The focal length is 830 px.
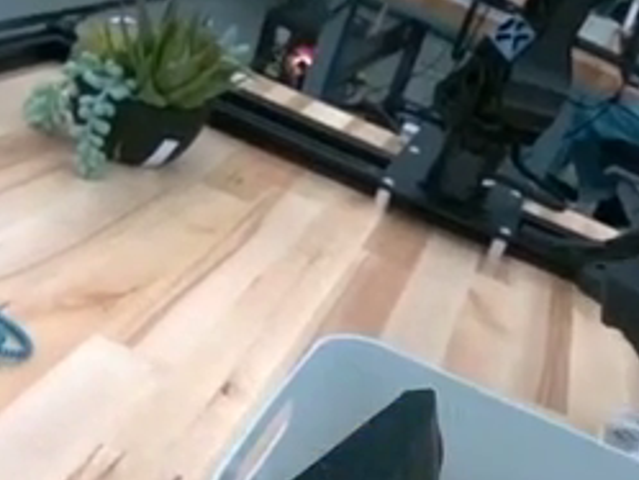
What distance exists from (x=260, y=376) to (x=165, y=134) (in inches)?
8.95

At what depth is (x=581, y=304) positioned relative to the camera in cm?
66.8

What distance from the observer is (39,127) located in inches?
25.19

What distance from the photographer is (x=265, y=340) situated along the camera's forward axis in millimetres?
493

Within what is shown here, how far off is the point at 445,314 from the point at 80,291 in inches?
9.40

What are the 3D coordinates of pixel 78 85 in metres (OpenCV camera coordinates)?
(-0.156, -0.102, 0.600)

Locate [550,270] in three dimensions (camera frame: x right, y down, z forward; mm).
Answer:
(202, 27, 706)

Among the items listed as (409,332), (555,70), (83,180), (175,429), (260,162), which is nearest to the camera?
(175,429)

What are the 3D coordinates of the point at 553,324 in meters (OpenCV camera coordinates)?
(0.180, 0.065, 0.620)

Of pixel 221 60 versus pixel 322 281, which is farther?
pixel 221 60

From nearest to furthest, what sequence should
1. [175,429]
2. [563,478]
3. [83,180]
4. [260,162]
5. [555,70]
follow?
1. [563,478]
2. [175,429]
3. [83,180]
4. [555,70]
5. [260,162]

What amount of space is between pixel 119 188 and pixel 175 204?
0.037m

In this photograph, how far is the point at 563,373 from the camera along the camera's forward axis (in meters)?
0.560

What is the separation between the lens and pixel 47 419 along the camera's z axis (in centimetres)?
38.9

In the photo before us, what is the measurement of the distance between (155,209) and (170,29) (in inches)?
4.78

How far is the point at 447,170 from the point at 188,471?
397mm

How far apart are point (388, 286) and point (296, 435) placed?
26.1 centimetres

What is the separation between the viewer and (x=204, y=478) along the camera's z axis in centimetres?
38.2

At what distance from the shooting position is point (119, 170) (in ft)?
2.034

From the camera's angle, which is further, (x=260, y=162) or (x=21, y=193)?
(x=260, y=162)

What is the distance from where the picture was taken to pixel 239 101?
0.778 m

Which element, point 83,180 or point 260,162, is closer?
point 83,180

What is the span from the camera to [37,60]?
73.9cm
